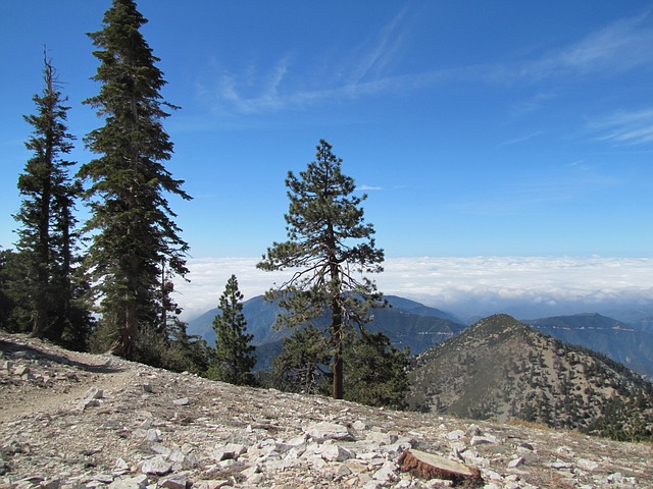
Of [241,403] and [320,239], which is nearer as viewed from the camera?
[241,403]

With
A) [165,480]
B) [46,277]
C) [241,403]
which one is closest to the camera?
[165,480]

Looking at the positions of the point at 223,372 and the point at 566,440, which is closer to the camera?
the point at 566,440

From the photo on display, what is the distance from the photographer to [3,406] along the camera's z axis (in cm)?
854

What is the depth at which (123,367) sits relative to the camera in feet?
47.4

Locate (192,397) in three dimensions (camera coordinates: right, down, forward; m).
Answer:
(-3.52, 4.02, 10.66)

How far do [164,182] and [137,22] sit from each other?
313 inches

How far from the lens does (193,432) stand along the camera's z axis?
7.50m

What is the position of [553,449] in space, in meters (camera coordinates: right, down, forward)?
(4.84, 4.38, 8.67)

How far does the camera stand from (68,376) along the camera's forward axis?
11.5 metres

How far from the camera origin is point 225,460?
599 centimetres

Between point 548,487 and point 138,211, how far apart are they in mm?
17514

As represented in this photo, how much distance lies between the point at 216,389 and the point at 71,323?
23.2 meters

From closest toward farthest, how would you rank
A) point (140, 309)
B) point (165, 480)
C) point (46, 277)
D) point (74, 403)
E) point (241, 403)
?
point (165, 480), point (74, 403), point (241, 403), point (140, 309), point (46, 277)

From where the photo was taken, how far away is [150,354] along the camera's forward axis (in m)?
20.5

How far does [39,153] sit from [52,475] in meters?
26.3

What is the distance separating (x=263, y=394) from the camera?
513 inches

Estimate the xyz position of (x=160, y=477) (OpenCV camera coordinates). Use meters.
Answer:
(-2.22, 3.12, 5.43)

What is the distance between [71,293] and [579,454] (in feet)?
102

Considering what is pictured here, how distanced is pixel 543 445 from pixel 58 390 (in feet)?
38.3

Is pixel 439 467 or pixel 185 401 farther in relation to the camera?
pixel 185 401

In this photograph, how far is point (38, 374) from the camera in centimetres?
1104

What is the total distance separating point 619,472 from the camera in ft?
23.8
